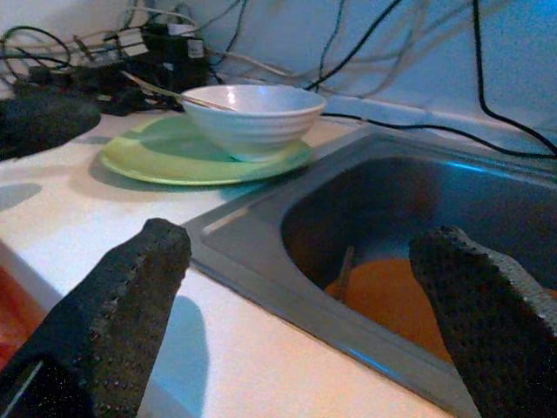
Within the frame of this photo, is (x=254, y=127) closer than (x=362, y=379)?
No

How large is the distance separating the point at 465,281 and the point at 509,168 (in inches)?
17.17

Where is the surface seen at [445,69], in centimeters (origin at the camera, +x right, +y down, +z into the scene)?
(24.2, -19.4, 49.7)

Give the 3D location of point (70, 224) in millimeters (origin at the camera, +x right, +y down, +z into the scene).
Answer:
(-158, 15, 267)

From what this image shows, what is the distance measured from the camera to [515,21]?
0.427 m

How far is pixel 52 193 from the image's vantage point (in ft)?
1.020

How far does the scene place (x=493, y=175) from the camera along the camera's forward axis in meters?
0.432

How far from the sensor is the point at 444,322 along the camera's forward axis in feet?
0.283

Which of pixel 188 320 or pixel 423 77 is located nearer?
pixel 188 320

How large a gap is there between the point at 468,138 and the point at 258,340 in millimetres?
462

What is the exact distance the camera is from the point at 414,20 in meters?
0.490

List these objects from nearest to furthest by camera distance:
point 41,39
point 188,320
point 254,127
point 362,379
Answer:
point 362,379 < point 188,320 < point 254,127 < point 41,39

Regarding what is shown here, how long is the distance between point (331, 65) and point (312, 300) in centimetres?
49.3

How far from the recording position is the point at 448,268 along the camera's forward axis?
84 millimetres

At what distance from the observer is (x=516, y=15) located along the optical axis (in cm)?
42.4

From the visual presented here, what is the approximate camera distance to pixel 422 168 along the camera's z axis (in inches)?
18.33

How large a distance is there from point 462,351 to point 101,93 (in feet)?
1.987

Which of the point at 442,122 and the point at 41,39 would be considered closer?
the point at 442,122

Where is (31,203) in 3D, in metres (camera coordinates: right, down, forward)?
(-0.206, -0.001, 0.295)

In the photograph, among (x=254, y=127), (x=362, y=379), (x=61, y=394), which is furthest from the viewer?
(x=254, y=127)

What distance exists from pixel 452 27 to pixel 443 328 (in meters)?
0.505

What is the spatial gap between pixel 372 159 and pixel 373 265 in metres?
0.135

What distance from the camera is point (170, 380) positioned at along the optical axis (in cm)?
15.7
